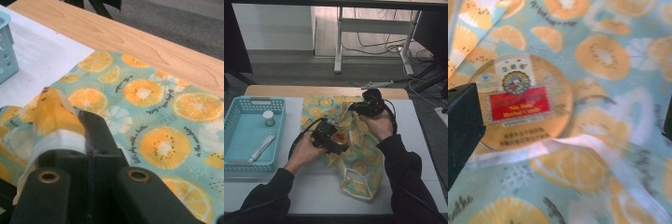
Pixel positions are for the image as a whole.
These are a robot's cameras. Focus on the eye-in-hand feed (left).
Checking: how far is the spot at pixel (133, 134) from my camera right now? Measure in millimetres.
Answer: Roughly 306 mm.
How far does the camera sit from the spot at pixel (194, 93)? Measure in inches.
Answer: Roughly 13.3 in.
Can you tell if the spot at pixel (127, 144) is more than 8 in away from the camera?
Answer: Yes.
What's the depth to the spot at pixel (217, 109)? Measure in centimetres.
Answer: Roughly 31.9 cm.
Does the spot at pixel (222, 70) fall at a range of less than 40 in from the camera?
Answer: Yes.
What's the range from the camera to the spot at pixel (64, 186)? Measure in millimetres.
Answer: Roughly 66 mm.
